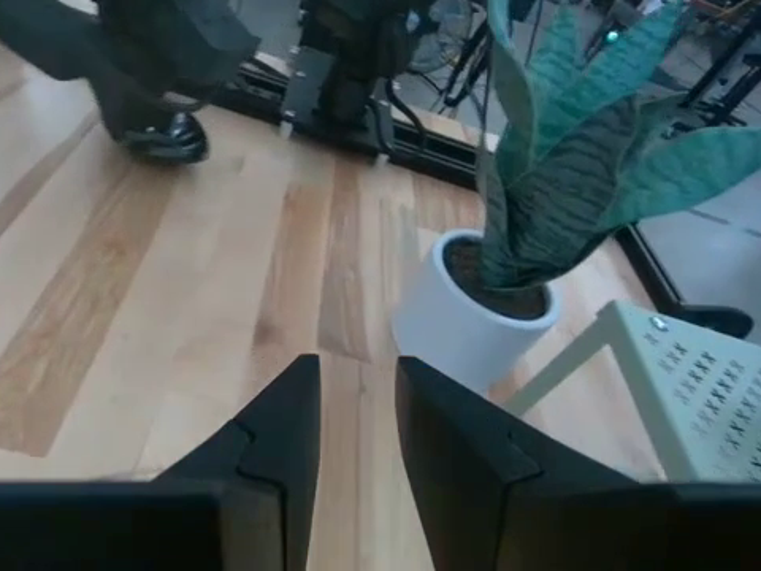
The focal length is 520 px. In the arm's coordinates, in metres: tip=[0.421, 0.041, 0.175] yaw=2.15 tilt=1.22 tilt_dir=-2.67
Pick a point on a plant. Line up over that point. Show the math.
Plant: pixel (563, 143)
Going straight down, the gripper lands: below the image
Offset right in the image ≈ 0.100 m
Offset up in the image ≈ 0.146 m
Image right, in the arm's axes = (cos(yaw), sin(yaw)) = (cos(2.15), sin(2.15)) = (-0.547, 0.837)
Image up, in the arm's axes = (-sin(yaw), cos(yaw)) = (-0.837, -0.547)
Move = offset right × image right + offset up × image up = 0.100 × (-0.547, 0.837) + 0.146 × (-0.837, -0.547) = (-0.177, 0.004) m
Goal = tip + move = (0.421, 0.041) + (-0.177, 0.004) = (0.244, 0.045) m
Length of the move = √((-0.177)² + 0.004²) = 0.177 m
Lined up before the move (within 0.02 m)? 0.177 ≥ 0.02, so no
